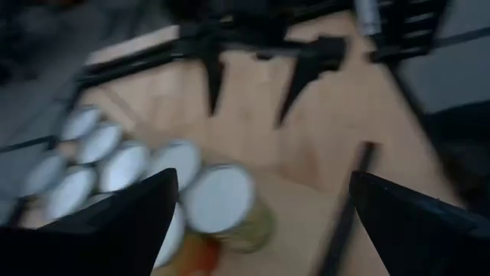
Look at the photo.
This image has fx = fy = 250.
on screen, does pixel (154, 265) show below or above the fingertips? below
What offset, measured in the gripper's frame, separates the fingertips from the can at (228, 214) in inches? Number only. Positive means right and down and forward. -1.0, +3.0, +3.2
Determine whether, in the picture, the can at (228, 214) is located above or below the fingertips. below
